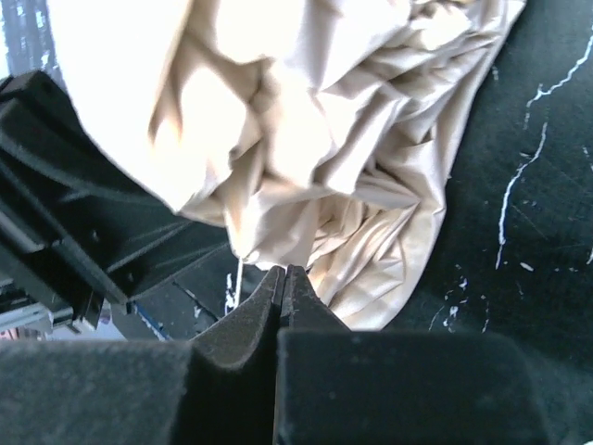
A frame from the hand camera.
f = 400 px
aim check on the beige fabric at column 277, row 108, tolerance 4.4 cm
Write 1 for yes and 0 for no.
0
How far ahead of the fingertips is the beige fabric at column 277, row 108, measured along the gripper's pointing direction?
0.5 in.
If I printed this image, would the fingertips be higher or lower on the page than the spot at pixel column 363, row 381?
Higher.
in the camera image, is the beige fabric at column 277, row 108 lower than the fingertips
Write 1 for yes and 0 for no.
0.
